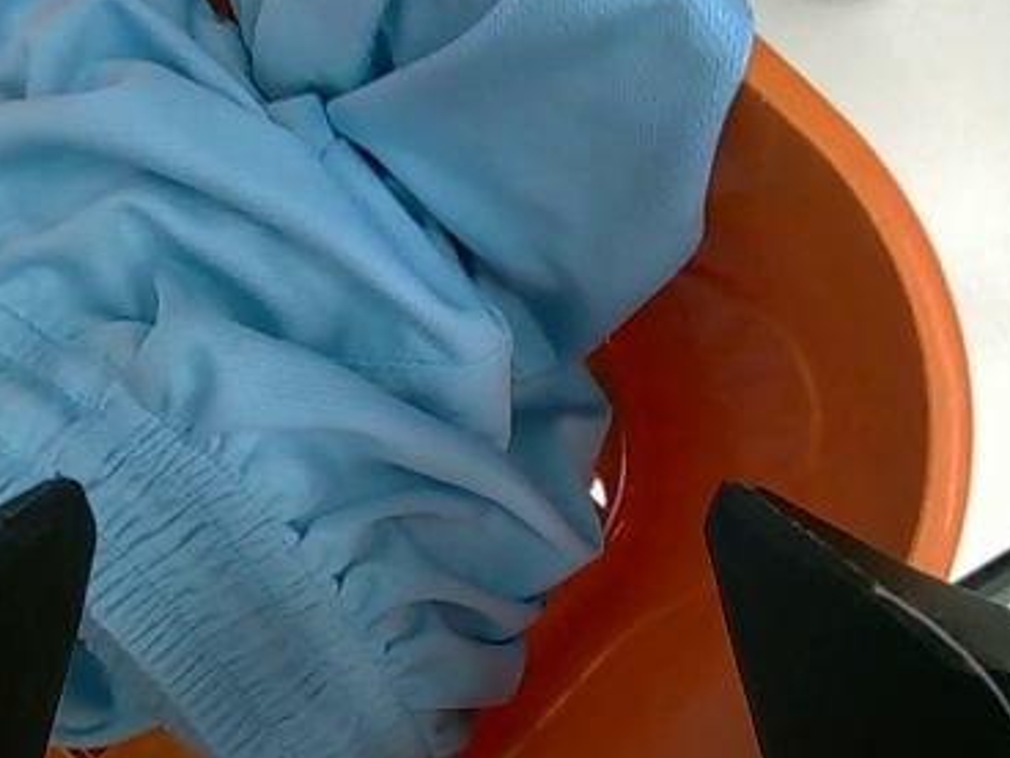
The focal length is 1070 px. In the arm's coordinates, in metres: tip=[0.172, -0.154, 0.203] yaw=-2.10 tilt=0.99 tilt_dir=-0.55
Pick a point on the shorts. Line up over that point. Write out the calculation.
Shorts: pixel (223, 256)
Going straight down, the gripper lands at: (391, 510)
Offset right in the picture ≈ -0.039 m
Offset up in the picture ≈ 0.056 m
Picture right, in the arm's axes = (cos(yaw), sin(yaw)) = (cos(-2.10), sin(-2.10)) = (-0.505, -0.863)
Picture up, in the arm's axes = (-sin(yaw), cos(yaw)) = (0.863, -0.505)
Move = offset right * picture right + offset up * picture up = -0.039 * (-0.505, -0.863) + 0.056 * (0.863, -0.505) = (0.068, 0.005) m
New position = tip + move = (0.172, -0.154) + (0.068, 0.005) = (0.240, -0.149) m
Length of the move = sqrt(0.068^2 + 0.005^2) = 0.068 m
Lined up already (within 0.02 m)? 0.068 >= 0.02, so no
